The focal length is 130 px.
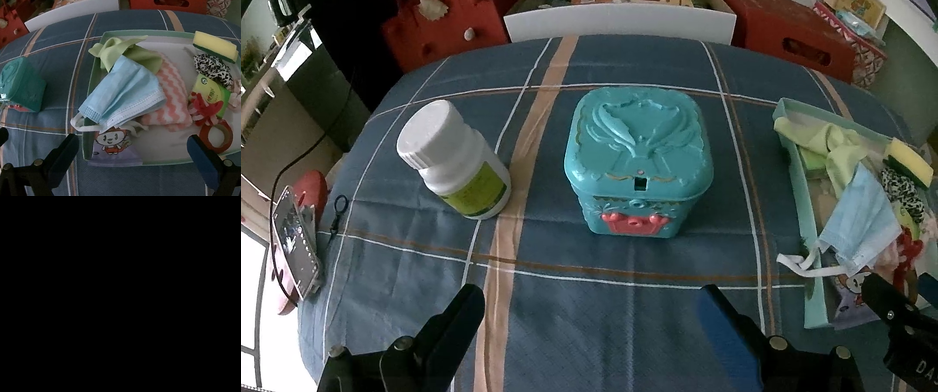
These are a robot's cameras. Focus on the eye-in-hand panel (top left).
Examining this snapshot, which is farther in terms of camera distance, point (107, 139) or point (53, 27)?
point (53, 27)

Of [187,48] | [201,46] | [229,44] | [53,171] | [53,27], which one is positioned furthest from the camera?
[53,27]

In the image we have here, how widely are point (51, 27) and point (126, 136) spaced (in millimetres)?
436

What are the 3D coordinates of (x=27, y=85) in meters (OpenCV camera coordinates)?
(-0.157, -0.020, 0.176)

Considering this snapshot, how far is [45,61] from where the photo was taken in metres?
0.272

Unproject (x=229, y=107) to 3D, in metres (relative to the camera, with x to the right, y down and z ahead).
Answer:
(0.185, 0.018, 0.165)

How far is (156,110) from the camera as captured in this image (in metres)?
0.150

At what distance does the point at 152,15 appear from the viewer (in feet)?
1.034

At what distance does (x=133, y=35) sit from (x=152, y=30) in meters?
0.039

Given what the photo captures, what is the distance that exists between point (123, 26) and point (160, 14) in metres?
0.128

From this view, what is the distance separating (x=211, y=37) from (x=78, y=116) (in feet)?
0.746

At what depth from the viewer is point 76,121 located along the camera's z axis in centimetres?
16.3

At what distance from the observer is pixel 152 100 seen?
135mm

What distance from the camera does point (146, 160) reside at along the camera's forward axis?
160mm

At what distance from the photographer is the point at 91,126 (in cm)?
15.2

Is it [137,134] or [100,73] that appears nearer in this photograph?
[137,134]

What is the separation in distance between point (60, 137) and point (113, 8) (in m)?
0.427

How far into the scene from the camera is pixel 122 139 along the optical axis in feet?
0.447

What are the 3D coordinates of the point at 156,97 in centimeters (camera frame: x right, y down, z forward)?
(3.8, 0.0, 13.4)

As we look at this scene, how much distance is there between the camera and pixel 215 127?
0.529ft

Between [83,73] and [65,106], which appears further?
[83,73]

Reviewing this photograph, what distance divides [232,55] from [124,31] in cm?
20.2

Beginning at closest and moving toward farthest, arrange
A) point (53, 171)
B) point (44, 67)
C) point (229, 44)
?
point (53, 171) < point (229, 44) < point (44, 67)
